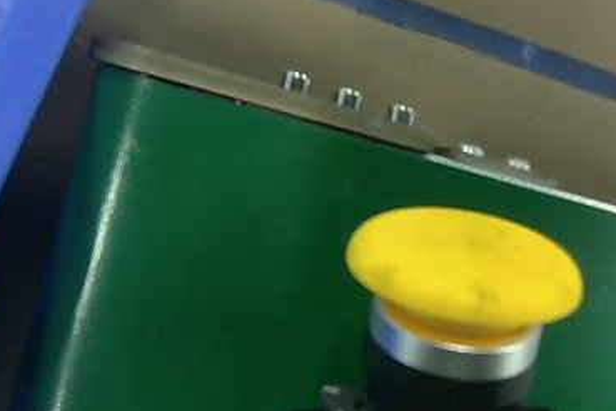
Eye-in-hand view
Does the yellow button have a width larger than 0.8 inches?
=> Yes.
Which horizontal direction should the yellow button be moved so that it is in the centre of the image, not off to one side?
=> Left.
